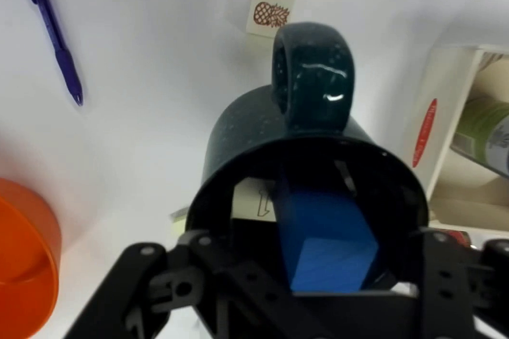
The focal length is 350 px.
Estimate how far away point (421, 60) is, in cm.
28.8
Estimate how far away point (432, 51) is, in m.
0.28
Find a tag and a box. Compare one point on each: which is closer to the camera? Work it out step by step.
Tag: pixel (267, 10), depth ≈ 25.1 cm
Box: pixel (480, 204), depth ≈ 32.7 cm
Comparison: 25.1 < 32.7
Closer to the camera: tag
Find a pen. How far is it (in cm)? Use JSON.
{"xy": [72, 84], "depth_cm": 29.6}
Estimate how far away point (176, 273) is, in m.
0.11
